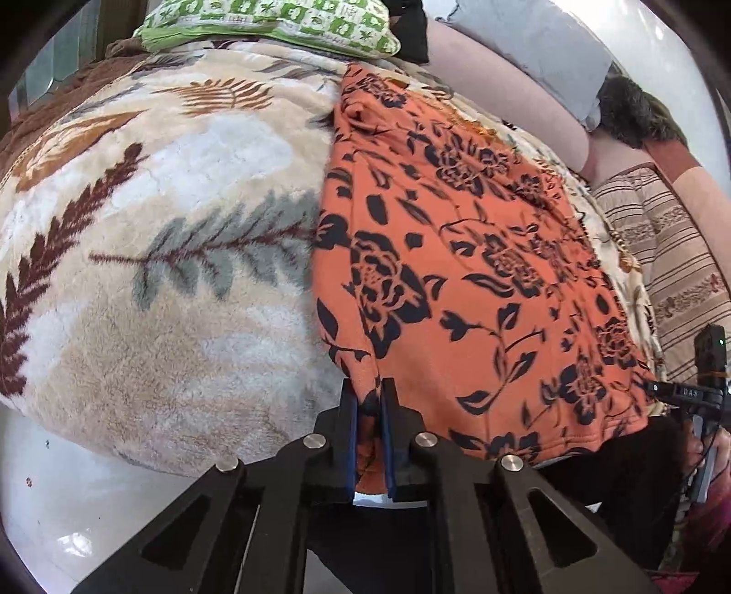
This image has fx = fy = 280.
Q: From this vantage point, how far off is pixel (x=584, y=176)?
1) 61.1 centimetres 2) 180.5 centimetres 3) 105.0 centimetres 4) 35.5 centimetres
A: 1) 61.1 centimetres
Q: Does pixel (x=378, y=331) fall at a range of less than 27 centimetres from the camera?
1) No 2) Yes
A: 2) Yes
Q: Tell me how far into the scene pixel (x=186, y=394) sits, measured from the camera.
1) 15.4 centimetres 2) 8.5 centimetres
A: 2) 8.5 centimetres
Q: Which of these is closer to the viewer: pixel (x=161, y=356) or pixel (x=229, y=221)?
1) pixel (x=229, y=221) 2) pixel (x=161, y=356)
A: 2) pixel (x=161, y=356)
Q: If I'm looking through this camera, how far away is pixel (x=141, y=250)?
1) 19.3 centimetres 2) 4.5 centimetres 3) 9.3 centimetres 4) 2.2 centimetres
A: 3) 9.3 centimetres
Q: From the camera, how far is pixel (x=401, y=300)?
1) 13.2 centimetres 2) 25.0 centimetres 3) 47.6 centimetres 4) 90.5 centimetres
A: 1) 13.2 centimetres
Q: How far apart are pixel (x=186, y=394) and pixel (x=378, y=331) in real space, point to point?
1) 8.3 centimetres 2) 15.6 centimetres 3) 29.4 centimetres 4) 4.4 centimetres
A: 1) 8.3 centimetres
